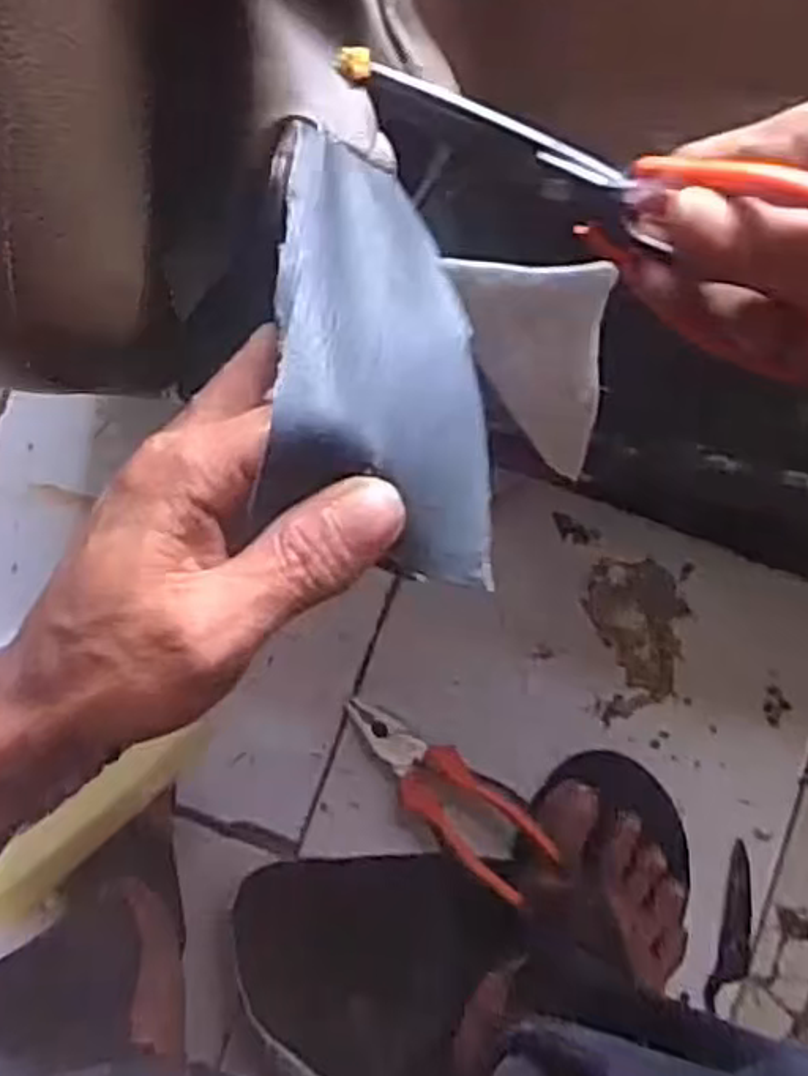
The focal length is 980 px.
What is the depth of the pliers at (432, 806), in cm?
62.6
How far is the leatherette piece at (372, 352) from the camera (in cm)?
28.6
